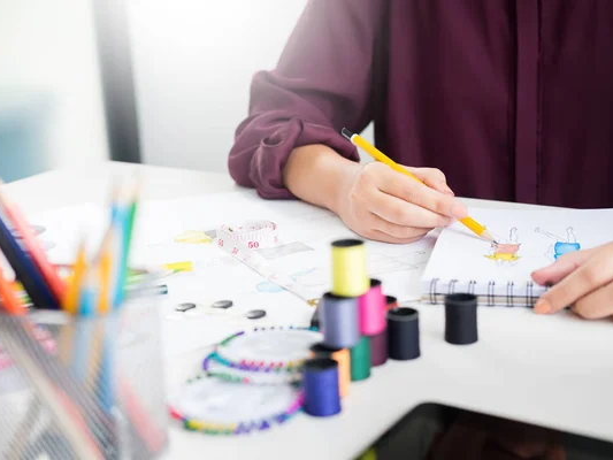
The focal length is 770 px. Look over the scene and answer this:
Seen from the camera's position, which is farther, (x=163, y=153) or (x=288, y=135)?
(x=163, y=153)

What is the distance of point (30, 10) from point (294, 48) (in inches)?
56.2

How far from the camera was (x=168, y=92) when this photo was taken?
2.54 metres

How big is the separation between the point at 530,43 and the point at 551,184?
0.74 feet

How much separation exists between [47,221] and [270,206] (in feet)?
0.92

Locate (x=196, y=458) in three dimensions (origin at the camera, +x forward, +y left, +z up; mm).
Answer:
(442, 63, -131)

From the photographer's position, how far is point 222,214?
969 mm

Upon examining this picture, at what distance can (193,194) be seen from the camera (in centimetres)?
109

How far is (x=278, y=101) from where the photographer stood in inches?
45.9

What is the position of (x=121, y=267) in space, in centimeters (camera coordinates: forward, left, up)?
(38, 9, -2)

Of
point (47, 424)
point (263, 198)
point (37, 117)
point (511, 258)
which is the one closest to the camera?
point (47, 424)

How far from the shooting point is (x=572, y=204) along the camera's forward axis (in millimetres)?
1248

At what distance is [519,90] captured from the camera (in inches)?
47.6

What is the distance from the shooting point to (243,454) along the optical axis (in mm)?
444

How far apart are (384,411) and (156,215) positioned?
56 cm

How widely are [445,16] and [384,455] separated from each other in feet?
3.08

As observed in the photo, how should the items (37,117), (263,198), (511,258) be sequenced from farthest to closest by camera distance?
(37,117) → (263,198) → (511,258)

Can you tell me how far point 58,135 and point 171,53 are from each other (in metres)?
0.45

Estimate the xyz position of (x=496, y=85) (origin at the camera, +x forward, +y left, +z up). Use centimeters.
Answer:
(123, -30, 23)

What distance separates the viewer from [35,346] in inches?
14.8

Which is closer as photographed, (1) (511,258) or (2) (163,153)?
(1) (511,258)

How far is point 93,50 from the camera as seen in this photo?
2.58 meters

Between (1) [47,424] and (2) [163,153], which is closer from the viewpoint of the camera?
(1) [47,424]
